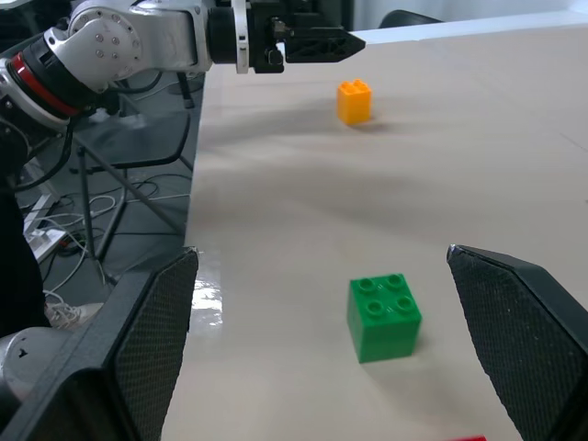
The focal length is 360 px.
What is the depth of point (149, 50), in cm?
29.8
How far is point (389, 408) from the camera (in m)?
0.178
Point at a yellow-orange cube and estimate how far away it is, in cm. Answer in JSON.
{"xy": [354, 96], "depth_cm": 40.6}
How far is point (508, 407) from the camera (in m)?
0.075
